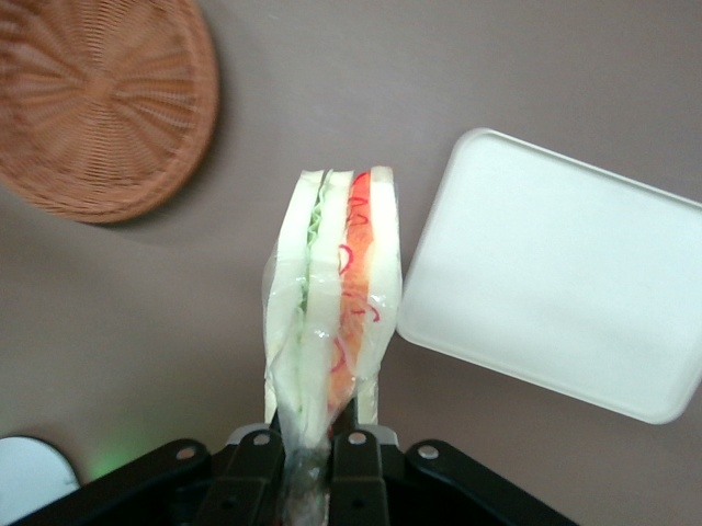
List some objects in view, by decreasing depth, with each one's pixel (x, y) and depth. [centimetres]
white plastic tray: [546, 269], 50.9 cm
brown wicker basket: [108, 107], 48.7 cm

